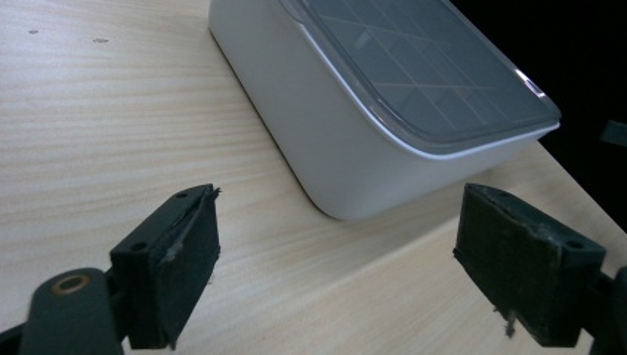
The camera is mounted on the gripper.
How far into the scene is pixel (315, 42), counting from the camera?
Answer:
~17.3 cm
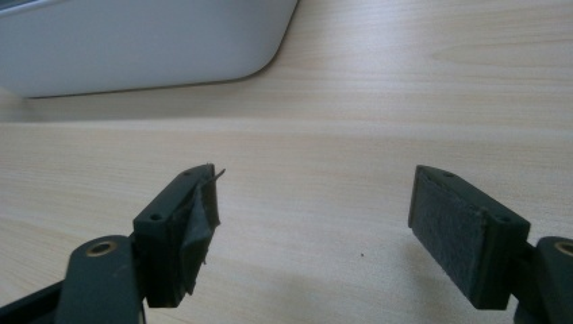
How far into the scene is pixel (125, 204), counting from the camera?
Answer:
~18.9 cm
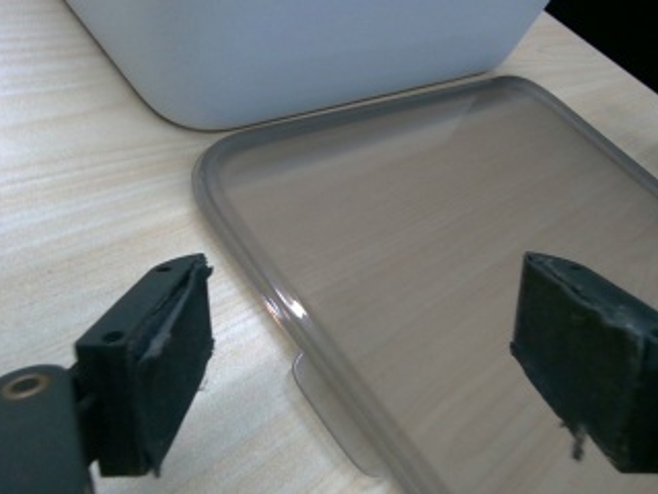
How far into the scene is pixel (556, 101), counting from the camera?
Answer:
~35.8 cm
